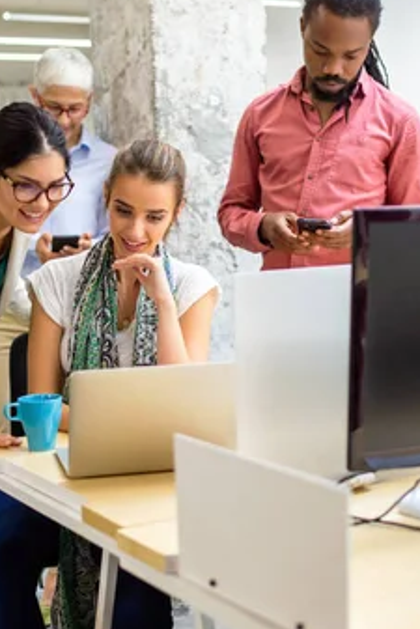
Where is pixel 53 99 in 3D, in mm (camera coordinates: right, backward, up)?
(-393, -2921, 536)

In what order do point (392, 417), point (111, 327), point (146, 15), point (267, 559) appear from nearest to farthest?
point (267, 559) → point (392, 417) → point (111, 327) → point (146, 15)

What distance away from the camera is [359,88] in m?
2.44

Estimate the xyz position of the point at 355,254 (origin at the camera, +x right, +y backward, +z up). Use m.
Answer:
(0.18, -1.42, 0.07)

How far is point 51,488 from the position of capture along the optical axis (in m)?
1.66

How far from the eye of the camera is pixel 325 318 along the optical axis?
158 centimetres

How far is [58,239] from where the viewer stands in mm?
2745

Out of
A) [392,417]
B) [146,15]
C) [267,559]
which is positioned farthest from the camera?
[146,15]

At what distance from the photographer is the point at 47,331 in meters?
2.09

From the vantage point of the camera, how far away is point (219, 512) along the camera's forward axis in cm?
124

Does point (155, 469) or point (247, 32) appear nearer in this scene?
point (155, 469)

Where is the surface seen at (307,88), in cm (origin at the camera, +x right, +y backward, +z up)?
(20, -247, 47)

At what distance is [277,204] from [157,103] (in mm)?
678

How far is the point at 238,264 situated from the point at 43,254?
2.53ft

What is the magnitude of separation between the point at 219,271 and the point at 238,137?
1.98ft

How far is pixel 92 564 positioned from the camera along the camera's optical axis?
2142mm

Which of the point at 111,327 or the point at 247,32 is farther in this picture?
the point at 247,32

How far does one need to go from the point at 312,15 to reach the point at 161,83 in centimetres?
85

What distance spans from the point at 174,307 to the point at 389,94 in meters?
0.76

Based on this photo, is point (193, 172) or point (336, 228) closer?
point (336, 228)

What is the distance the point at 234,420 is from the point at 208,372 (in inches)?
3.5

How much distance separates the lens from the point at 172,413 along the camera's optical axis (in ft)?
5.51

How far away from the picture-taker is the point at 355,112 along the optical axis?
8.01ft
